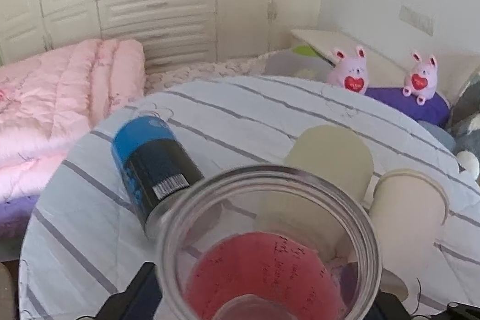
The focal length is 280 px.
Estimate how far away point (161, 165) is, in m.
0.204
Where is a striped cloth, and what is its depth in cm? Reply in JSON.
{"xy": [302, 118], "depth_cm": 36.3}
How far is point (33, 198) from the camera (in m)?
0.665
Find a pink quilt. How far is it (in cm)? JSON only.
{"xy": [14, 137], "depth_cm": 56.8}
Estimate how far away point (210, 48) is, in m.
1.784
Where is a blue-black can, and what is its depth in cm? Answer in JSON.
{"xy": [156, 169], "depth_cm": 20.2}
